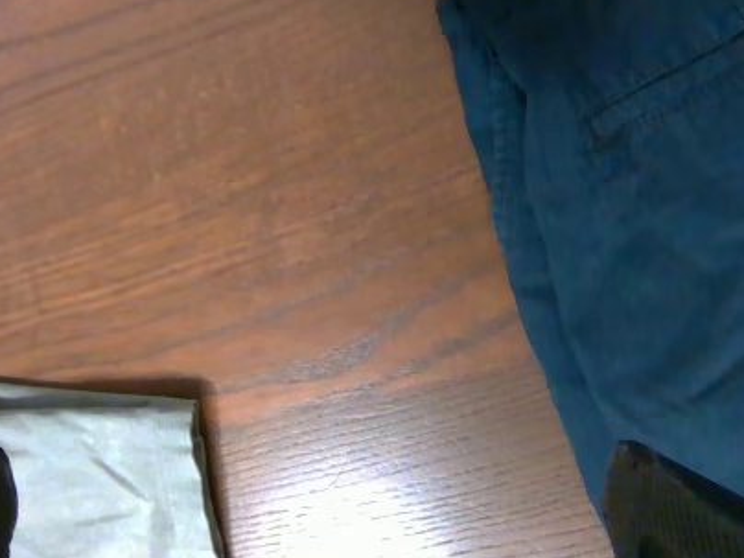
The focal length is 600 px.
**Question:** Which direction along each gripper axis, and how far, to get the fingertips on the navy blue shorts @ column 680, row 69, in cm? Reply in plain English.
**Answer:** To get to the navy blue shorts @ column 680, row 69: 14.5 cm right, 4.9 cm up and 17.2 cm forward.

